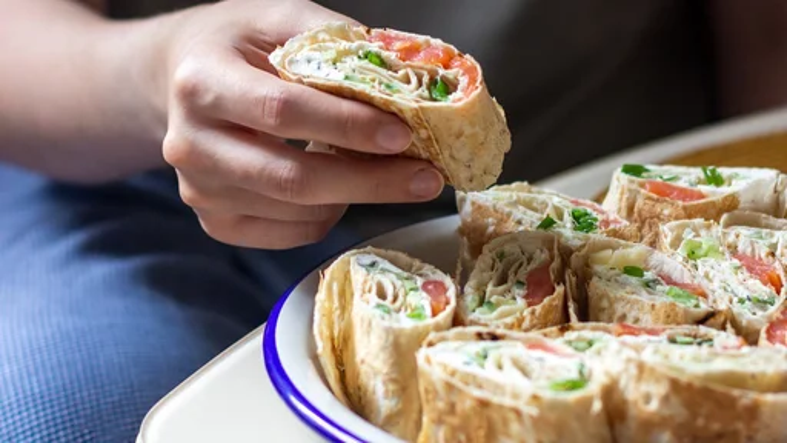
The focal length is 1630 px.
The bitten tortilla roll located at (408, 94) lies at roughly 48.6 centimetres from the camera.
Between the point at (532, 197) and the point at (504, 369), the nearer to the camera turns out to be the point at (504, 369).
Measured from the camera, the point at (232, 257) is 68.4 centimetres away.
